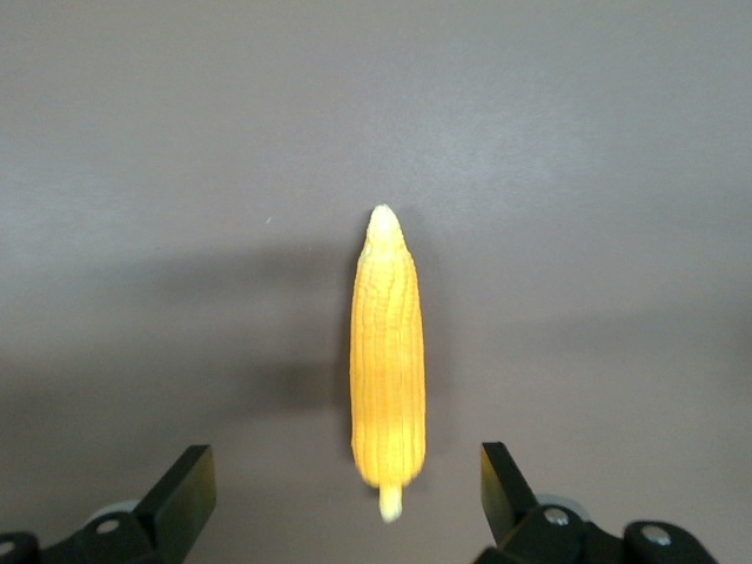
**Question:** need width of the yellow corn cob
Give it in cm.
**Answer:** 4.5 centimeters.

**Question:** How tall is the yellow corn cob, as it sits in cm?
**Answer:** 4.5 centimeters.

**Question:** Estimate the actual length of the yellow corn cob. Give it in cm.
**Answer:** 20.6 centimeters.

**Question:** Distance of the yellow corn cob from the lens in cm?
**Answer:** 27.0 centimeters.

